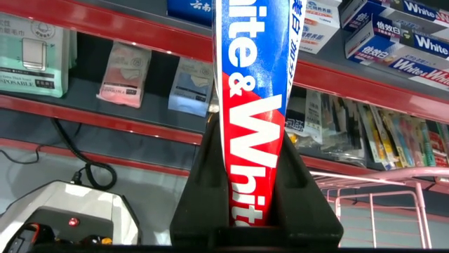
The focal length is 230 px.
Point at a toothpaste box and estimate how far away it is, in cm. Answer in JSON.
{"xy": [387, 46], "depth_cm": 31.4}
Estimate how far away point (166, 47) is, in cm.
30.7
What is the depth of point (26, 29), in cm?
57.5
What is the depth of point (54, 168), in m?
1.003
